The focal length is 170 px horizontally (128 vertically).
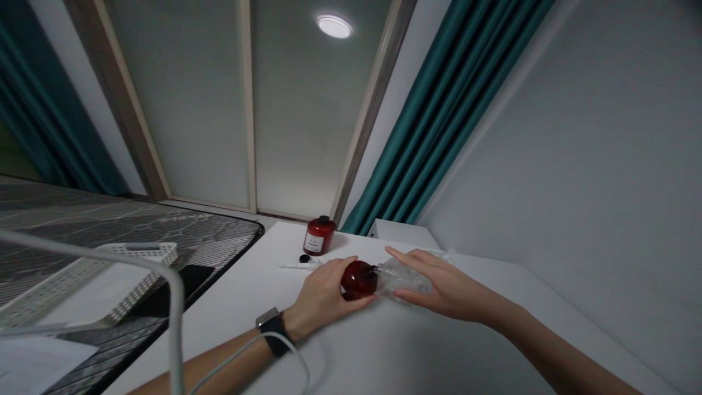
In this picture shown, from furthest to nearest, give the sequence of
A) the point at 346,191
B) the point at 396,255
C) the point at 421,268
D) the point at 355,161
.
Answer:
the point at 346,191
the point at 355,161
the point at 396,255
the point at 421,268

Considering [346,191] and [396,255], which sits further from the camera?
[346,191]

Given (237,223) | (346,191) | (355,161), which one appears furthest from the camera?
(346,191)

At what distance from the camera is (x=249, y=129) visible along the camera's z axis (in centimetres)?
125.1

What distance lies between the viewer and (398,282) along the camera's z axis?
9.70 inches

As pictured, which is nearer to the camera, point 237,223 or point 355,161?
point 237,223

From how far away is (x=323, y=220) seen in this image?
0.441 metres

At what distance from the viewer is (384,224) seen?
128.9cm

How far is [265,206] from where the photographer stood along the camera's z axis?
182.0cm

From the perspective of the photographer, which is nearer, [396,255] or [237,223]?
[396,255]

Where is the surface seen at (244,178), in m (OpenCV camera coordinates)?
(-0.952, -0.257, 1.539)

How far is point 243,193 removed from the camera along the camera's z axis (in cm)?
164.6

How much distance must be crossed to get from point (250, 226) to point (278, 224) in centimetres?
33.1

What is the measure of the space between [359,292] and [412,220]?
4.010 ft

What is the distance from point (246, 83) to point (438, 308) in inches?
63.79

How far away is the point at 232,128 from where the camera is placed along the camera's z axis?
4.219ft

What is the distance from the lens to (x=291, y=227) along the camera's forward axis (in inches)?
23.23

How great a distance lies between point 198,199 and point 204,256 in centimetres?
153.7

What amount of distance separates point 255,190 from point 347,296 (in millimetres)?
1690

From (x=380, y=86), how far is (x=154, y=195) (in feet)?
8.025

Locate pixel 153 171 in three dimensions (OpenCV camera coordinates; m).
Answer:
(-1.857, -0.353, 1.629)

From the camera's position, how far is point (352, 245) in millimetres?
563

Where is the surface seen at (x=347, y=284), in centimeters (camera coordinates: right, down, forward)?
(-0.5, 18.5, 28.4)
